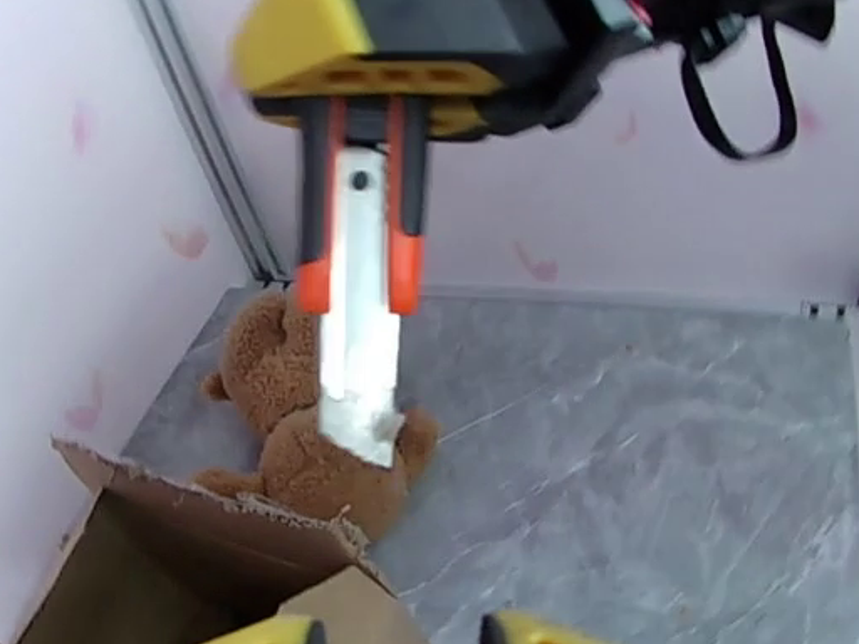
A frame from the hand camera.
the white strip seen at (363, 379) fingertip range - 8.7 cm
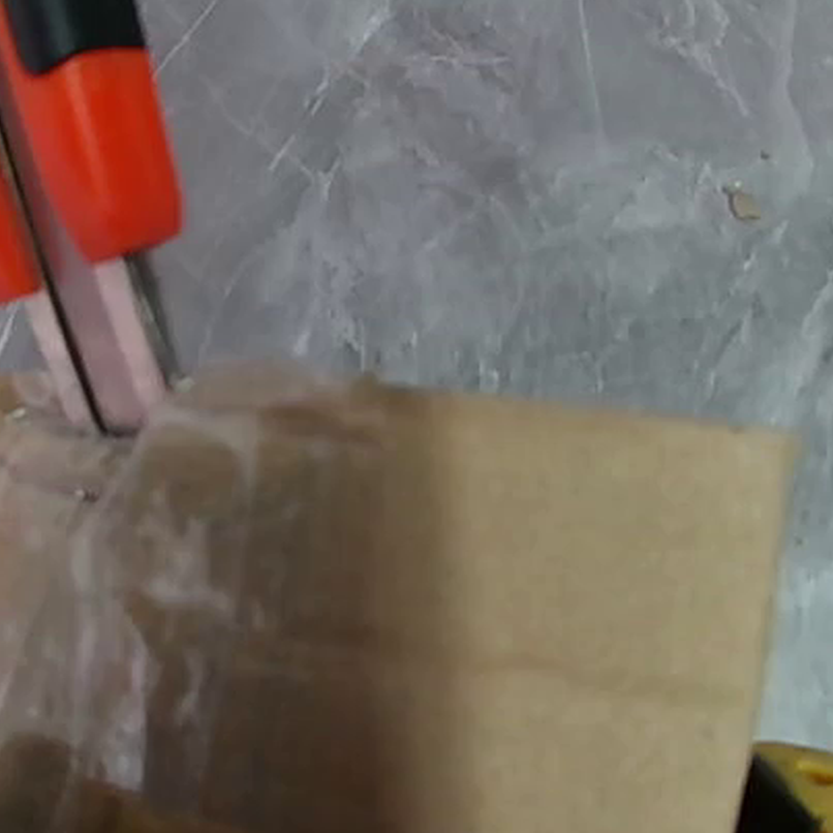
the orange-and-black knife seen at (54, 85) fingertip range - 8.3 cm
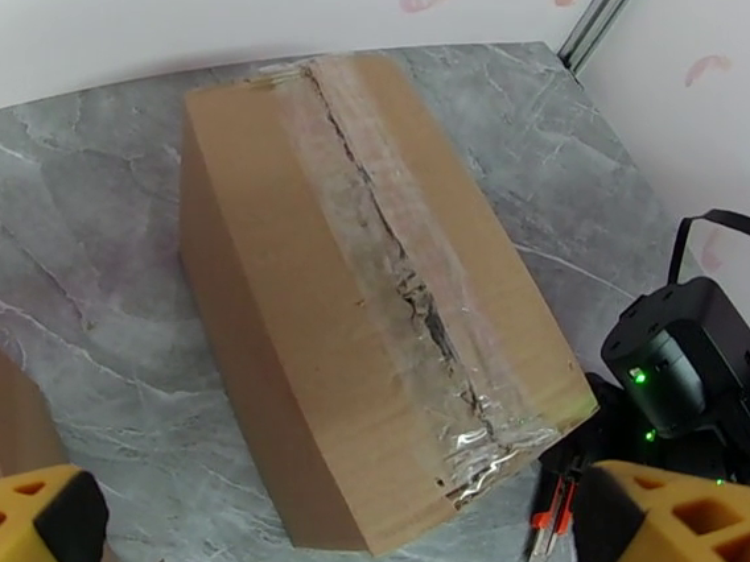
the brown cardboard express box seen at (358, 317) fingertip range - 13.7 cm
